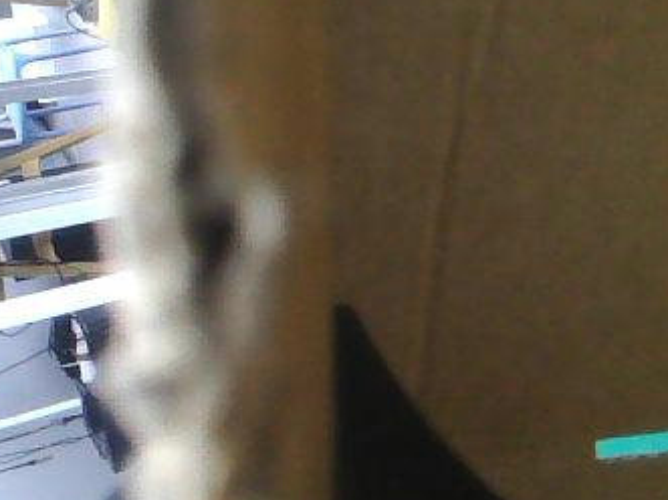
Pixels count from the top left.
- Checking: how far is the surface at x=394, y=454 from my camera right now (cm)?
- 8.6 centimetres, roughly.
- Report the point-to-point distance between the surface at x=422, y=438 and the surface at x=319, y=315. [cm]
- About 2.5 centimetres, straight-line.
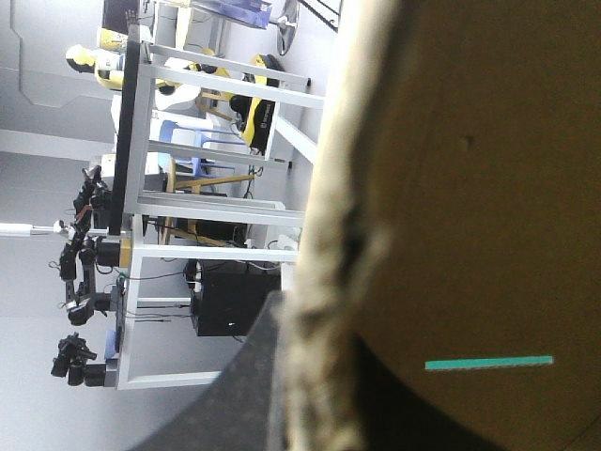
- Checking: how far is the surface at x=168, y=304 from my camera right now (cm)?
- 262.7 centimetres, roughly.
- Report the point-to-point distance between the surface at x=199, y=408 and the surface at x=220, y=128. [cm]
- About 372.6 centimetres, straight-line.
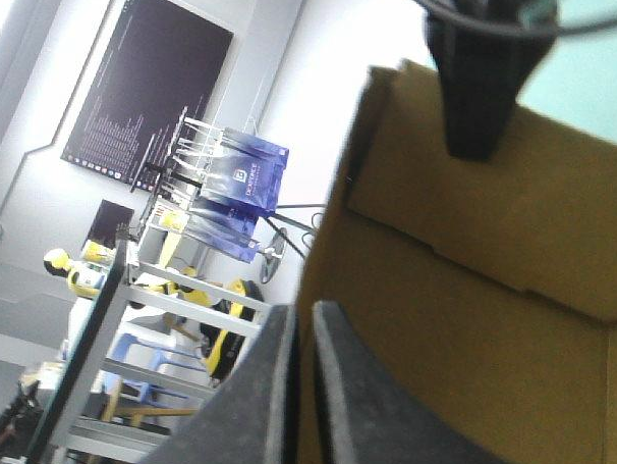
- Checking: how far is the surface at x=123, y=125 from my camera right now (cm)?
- 495.7 centimetres, roughly.
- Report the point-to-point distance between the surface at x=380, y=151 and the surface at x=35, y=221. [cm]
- About 517.0 centimetres, straight-line.
